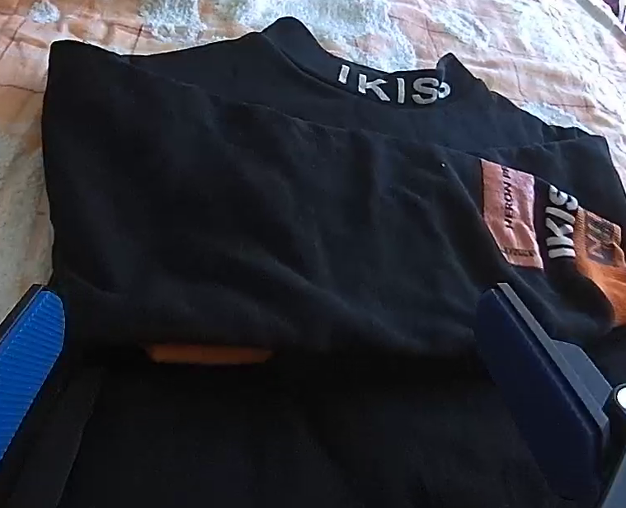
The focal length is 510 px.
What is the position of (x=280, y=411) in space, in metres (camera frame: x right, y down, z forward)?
(-0.011, 0.062, 0.193)

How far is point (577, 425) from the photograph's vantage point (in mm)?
74

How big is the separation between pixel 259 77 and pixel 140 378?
0.599 ft

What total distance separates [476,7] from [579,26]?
205 mm

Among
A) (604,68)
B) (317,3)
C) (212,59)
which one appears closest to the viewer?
(212,59)

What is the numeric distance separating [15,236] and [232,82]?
14.5cm

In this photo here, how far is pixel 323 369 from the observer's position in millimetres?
204

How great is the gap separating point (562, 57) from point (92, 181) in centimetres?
49.4

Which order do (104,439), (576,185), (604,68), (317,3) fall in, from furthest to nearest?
(604,68)
(317,3)
(576,185)
(104,439)

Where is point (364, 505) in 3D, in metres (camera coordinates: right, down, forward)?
(0.021, 0.096, 0.176)

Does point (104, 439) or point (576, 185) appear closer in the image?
point (104, 439)

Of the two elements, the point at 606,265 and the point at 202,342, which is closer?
the point at 202,342

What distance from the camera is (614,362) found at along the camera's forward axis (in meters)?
0.26

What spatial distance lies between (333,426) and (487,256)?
0.12 metres

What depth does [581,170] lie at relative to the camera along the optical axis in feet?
1.11

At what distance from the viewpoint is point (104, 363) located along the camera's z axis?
17.5cm

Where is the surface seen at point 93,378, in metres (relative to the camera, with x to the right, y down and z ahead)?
(-0.078, 0.048, 0.170)

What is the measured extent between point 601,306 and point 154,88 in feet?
0.89

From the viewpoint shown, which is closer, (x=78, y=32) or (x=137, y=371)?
(x=137, y=371)

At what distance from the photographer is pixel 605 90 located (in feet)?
1.53

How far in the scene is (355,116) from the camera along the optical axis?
29.5cm

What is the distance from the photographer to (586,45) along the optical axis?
0.53 m

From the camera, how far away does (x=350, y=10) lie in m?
0.39
